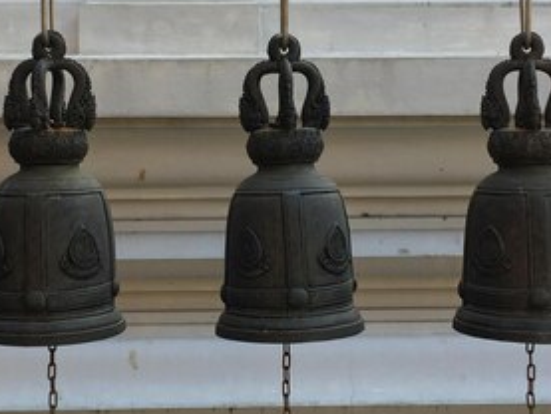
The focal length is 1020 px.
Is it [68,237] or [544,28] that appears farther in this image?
[544,28]

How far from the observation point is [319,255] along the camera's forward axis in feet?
5.71

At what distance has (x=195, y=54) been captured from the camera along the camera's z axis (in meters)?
2.41

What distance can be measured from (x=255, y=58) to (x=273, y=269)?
767 mm

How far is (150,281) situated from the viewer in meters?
2.47

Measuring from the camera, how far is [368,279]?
2.48m

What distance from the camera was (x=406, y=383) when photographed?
7.99ft

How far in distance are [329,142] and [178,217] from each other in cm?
41

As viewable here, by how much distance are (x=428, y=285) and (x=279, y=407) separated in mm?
466

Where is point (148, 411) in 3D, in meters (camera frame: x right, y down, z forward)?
(-0.29, 0.47, 2.39)

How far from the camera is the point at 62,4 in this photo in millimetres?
2530

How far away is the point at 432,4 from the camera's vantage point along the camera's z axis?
2518 mm

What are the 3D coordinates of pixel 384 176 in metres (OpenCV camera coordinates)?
(0.27, -0.08, 2.46)

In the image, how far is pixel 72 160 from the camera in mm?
1720

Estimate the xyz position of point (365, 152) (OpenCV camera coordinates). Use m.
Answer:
(0.22, -0.13, 2.44)

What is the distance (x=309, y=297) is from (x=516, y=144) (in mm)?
440

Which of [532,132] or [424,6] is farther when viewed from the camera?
[424,6]

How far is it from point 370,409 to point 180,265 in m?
0.56

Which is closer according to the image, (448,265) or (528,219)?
(528,219)

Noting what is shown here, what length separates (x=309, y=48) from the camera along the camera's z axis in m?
2.48

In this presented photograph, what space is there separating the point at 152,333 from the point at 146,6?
791 mm
